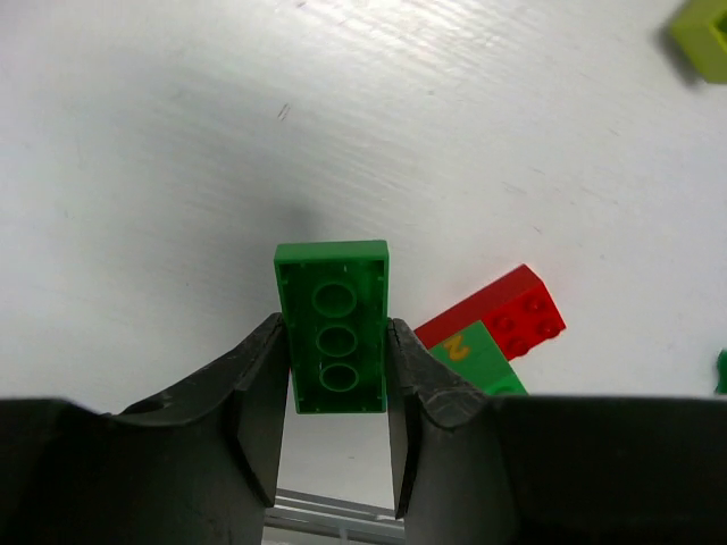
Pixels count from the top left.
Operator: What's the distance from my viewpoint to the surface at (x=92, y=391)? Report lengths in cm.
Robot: 22.3 centimetres
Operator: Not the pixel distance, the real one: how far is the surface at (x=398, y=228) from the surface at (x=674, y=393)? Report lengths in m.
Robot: 0.204 metres
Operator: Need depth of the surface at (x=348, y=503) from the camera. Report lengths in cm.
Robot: 28.0 centimetres
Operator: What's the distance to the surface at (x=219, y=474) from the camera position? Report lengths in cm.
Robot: 7.1 centimetres
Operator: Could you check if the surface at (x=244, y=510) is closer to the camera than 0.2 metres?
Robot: yep
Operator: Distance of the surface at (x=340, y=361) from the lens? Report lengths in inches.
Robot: 5.6 inches
